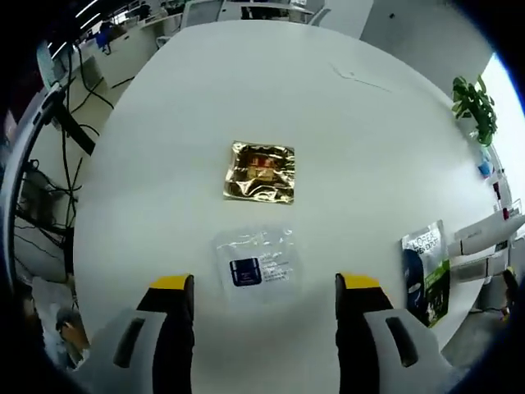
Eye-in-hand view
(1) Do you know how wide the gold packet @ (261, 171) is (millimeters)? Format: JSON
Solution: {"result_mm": 63}
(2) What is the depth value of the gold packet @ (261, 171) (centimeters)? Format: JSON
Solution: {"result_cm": 16.2}
